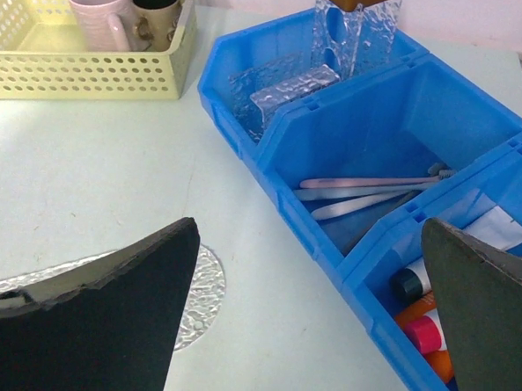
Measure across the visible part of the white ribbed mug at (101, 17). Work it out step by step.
Physical size: about 7.9 cm
Endpoints: (78, 23), (133, 9)
Size in the image = sqrt((133 - 78)^2 + (23 - 9)^2) = 57 px
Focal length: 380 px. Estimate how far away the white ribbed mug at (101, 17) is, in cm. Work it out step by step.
Depth = focal length * physical size / size in the image = 380 * 7.9 / 57 = 52.7 cm
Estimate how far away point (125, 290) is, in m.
0.092
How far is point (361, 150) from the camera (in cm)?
48.1
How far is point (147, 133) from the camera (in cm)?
49.6
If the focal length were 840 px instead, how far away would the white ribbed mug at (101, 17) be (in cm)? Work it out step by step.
Depth = focal length * physical size / size in the image = 840 * 7.9 / 57 = 116.4 cm
